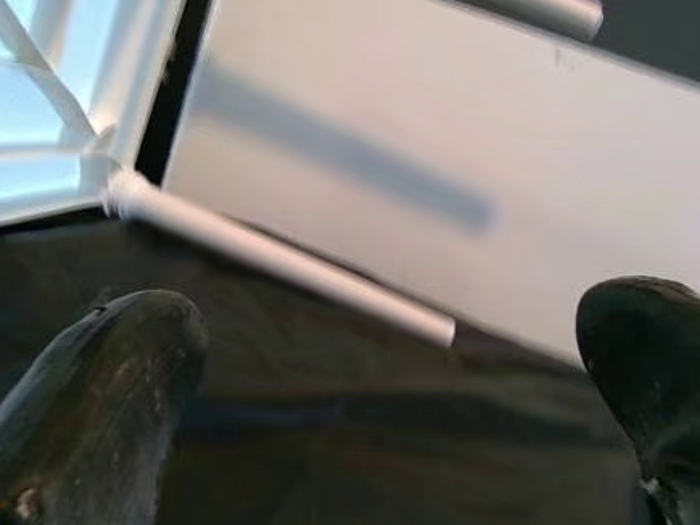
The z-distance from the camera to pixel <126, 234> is 608 millimetres.
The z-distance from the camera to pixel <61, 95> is 512 millimetres.
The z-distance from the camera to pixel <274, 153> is 844 millimetres.
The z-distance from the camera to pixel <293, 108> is 830 millimetres.
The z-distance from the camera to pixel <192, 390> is 96 millimetres.
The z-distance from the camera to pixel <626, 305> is 91 millimetres.
